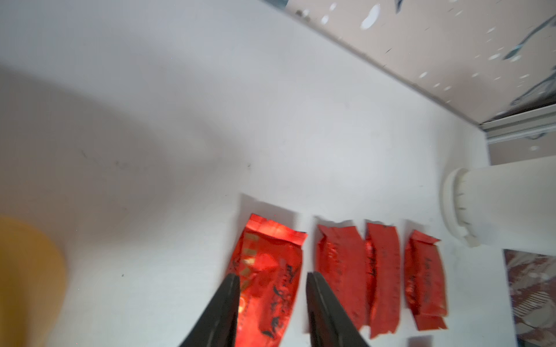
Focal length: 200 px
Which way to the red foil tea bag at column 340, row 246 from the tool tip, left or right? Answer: Right.
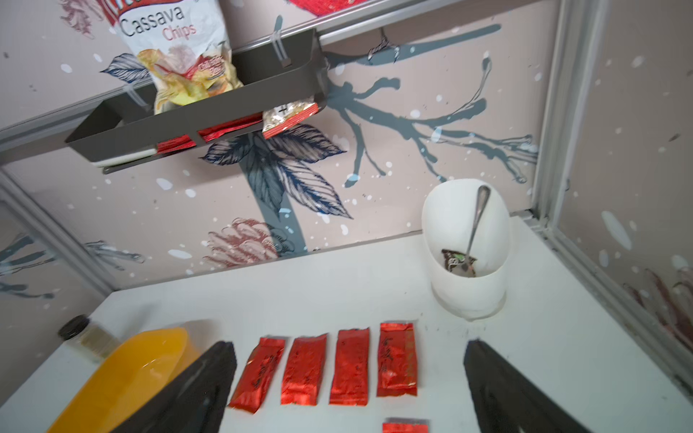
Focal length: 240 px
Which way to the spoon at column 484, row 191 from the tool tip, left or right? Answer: Right.
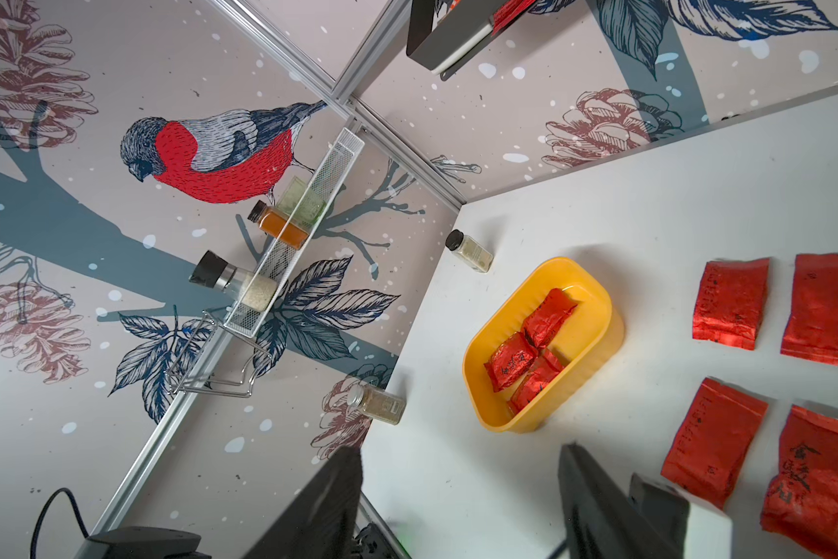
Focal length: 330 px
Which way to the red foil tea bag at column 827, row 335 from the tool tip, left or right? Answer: Right.
